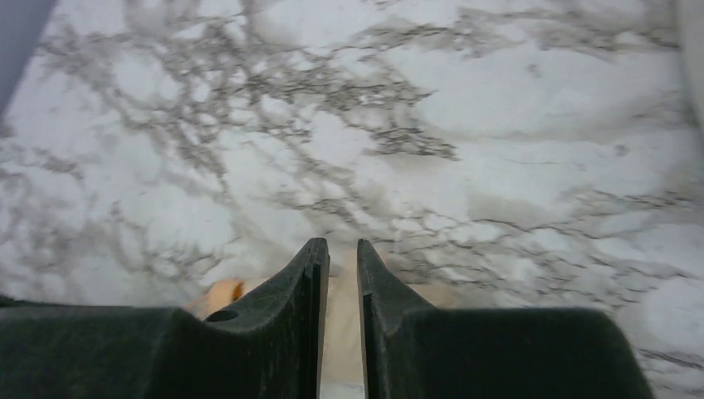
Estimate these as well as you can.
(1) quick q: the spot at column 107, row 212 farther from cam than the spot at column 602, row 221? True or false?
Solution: true
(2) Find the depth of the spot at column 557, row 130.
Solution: 10 inches
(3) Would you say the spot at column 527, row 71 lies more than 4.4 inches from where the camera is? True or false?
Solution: true
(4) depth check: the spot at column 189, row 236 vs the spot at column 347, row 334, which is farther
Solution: the spot at column 189, row 236
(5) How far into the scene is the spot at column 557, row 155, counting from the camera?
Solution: 10 inches
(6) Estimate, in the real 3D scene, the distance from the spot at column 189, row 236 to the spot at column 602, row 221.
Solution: 13 inches
